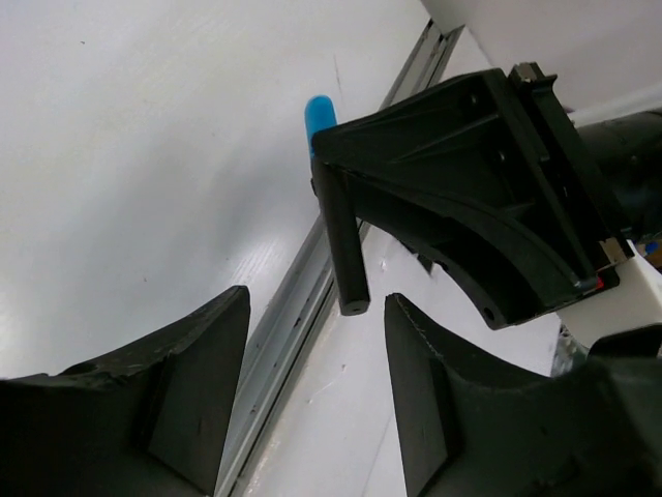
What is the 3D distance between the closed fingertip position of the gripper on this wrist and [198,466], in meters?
0.07

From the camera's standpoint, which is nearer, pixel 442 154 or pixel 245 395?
pixel 442 154

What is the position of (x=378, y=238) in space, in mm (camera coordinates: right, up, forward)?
(57, 16, 491)

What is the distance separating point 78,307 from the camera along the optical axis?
0.30 m

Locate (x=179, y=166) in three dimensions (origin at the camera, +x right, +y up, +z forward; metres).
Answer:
(-0.133, 0.076, 0.356)

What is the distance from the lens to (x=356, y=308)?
6.70 inches

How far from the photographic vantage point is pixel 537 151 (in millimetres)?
163

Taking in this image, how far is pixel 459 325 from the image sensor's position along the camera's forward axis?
1.921ft

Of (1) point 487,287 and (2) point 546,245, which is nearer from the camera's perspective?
(2) point 546,245

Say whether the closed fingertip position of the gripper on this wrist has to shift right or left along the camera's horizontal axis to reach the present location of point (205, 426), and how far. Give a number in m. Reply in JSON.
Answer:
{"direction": "left", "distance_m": 0.025}

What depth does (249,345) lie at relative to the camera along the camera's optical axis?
1.262ft

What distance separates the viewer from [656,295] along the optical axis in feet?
0.47

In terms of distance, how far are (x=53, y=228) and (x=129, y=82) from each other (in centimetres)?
13.5

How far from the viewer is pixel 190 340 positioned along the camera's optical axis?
0.09 m

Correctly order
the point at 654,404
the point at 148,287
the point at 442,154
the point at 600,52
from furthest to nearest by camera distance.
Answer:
1. the point at 600,52
2. the point at 148,287
3. the point at 442,154
4. the point at 654,404

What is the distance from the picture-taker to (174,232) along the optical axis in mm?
349

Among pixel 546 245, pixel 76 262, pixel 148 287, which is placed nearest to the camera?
pixel 546 245

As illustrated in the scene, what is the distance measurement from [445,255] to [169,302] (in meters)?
0.24

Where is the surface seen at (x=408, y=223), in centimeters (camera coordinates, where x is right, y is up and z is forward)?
(3.7, 1.4, 19.5)

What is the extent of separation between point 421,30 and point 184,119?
0.41 meters

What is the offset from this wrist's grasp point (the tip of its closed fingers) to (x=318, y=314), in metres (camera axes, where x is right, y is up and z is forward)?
(-0.008, -0.050, 0.290)

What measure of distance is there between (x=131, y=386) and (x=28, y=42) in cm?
34.6

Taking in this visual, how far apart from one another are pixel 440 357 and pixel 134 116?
34.1 centimetres

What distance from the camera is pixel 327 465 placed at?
0.42 meters

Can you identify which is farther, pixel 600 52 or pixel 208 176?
pixel 600 52

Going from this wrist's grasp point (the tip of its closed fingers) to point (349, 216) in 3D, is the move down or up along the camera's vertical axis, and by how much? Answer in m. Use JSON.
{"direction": "up", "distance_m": 0.032}

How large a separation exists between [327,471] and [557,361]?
54.8 centimetres
